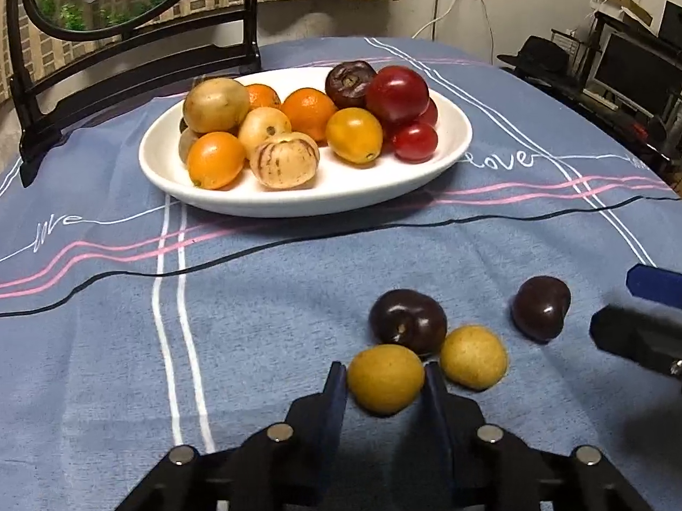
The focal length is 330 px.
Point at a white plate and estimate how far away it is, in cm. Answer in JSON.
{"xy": [339, 188], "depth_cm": 14.9}
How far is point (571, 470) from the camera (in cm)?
6.2
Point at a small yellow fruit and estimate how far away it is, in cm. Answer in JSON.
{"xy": [387, 376], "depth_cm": 11.0}
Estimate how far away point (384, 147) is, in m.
0.24
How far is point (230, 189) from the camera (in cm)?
18.8
